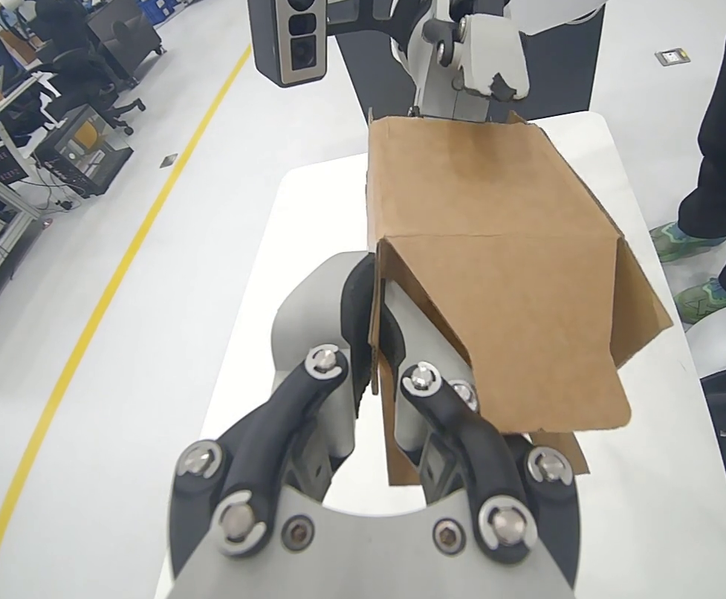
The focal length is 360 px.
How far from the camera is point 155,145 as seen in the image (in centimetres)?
256.4

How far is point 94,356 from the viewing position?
5.405ft

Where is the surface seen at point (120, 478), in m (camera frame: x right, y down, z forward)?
(-0.896, 0.661, 1.300)

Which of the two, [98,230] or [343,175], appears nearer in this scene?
[343,175]

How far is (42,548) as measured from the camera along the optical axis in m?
1.263

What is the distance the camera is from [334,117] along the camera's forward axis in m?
1.994

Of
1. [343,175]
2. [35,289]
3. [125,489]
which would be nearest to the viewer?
[343,175]

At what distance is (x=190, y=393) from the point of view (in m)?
1.378

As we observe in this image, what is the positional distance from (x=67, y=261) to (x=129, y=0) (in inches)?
128.06

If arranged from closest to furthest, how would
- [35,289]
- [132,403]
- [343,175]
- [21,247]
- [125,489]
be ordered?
[343,175], [125,489], [132,403], [35,289], [21,247]

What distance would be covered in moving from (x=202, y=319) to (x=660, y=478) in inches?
61.70

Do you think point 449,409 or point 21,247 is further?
point 21,247

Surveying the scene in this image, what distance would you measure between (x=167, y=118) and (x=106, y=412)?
2345mm

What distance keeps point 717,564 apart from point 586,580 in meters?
0.111

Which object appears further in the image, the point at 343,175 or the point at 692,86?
the point at 692,86

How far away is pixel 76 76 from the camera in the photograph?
2723 mm

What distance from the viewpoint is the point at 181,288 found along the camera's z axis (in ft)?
5.499

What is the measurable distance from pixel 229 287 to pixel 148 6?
557.3cm

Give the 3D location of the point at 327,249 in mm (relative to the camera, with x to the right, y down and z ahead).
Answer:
(-59, -83, 590)

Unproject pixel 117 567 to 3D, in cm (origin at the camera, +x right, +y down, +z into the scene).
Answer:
(-82.0, 89.3, 115.3)

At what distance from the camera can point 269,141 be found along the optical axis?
81.73 inches

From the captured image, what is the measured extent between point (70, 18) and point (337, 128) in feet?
8.753

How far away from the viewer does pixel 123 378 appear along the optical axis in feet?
4.992
